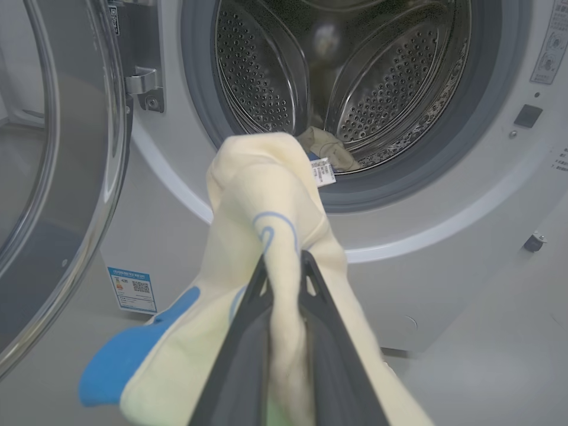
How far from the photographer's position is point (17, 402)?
0.414m

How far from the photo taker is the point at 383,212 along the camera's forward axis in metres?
0.374

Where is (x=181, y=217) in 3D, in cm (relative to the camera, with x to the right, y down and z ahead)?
(-13.5, 0.6, 38.3)

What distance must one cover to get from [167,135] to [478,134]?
348 millimetres

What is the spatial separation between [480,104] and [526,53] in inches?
2.20

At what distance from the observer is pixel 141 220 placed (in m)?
0.386

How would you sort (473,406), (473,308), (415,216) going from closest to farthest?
1. (415,216)
2. (473,406)
3. (473,308)

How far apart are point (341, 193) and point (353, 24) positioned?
1.262ft

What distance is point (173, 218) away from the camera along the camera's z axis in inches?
15.13

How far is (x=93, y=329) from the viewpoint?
519 mm

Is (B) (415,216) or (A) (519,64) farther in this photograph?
(B) (415,216)

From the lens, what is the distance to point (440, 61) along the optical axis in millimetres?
569

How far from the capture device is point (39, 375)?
0.448 meters

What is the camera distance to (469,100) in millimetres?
300

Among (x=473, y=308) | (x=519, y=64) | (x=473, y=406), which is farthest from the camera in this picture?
(x=473, y=308)

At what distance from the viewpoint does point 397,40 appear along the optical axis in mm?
558

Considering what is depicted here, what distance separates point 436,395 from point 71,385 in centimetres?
63.7

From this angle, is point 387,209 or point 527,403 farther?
point 527,403

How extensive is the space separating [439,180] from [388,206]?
6.5 cm

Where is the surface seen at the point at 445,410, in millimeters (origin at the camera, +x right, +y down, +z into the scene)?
(297, 363, 530)

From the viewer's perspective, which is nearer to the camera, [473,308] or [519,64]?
[519,64]

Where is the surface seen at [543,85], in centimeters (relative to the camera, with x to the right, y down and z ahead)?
(25.3, -12.4, 27.0)

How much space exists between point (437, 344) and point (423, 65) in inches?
23.55
